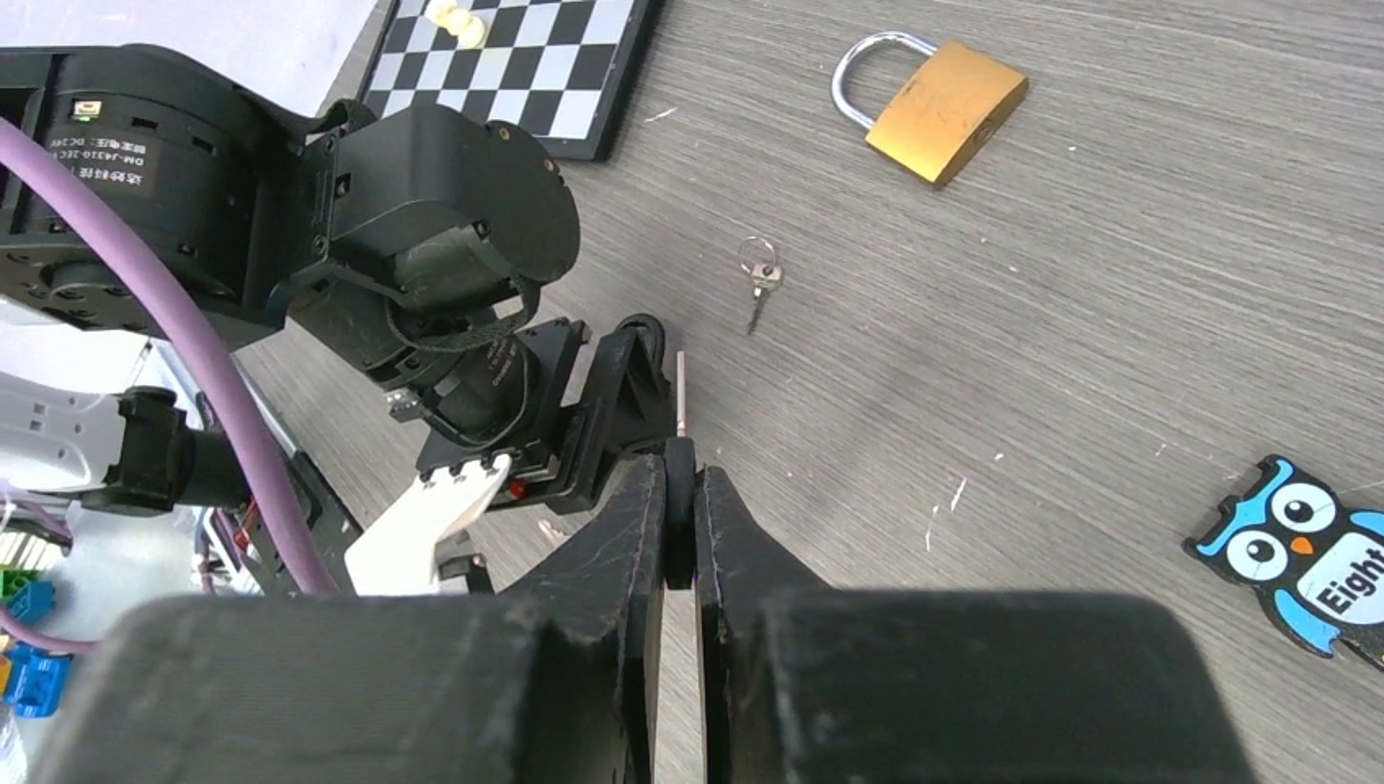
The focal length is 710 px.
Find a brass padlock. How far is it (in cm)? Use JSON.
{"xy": [944, 115], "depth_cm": 35.6}
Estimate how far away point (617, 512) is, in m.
0.11
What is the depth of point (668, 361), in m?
0.43
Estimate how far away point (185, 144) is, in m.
0.21
